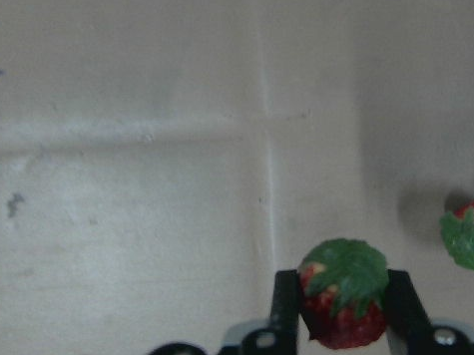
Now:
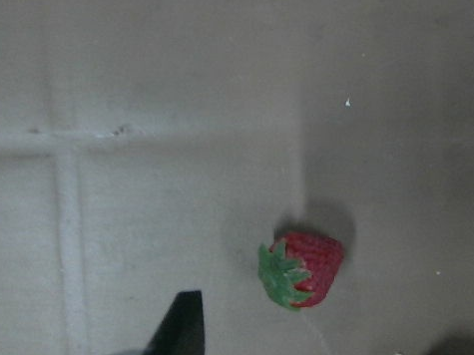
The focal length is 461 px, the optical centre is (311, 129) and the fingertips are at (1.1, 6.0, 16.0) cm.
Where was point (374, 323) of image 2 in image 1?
out of view
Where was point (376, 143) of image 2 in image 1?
out of view
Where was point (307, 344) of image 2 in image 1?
out of view
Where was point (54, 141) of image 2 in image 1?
[247, 124]
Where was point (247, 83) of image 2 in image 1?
[424, 65]
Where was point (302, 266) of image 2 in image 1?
out of view
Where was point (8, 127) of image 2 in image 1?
[207, 112]
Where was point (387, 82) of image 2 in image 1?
out of view
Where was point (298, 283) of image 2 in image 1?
out of view
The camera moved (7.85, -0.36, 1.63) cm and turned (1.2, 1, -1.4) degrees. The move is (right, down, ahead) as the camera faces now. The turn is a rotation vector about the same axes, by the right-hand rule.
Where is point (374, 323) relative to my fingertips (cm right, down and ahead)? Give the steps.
In image 1: out of view, so can't triangulate
Depth ≈ 21.5 cm
Right of the camera = (x − centre x) × depth / focal length = (374 − 311) × 21.5 / 461 = 2.9 cm
Down from the camera = (y − centre y) × depth / focal length = (323 − 129) × 21.5 / 461 = 9.0 cm
From the fingertips = (right, down, depth) − fingertips = (2.9, 9.0, 21.5) − (1.1, 6.0, 16.0) = (1.8, 3.0, 5.5) cm
Between the fingers? no
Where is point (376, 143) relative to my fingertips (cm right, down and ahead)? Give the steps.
In image 1: out of view, so can't triangulate
Depth ≈ 20.8 cm
Right of the camera = (x − centre x) × depth / focal length = (376 − 311) × 20.8 / 461 = 2.9 cm
Down from the camera = (y − centre y) × depth / focal length = (143 − 129) × 20.8 / 461 = 0.6 cm
From the fingertips = (right, down, depth) − fingertips = (2.9, 0.6, 20.8) − (1.1, 6.0, 16.0) = (1.8, -5.4, 4.8) cm
Between the fingers? no
